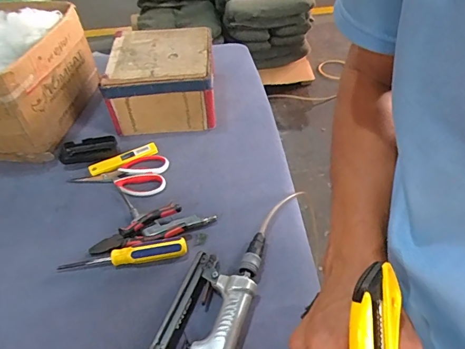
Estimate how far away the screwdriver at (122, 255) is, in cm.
60.6
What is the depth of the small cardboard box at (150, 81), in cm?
84.9
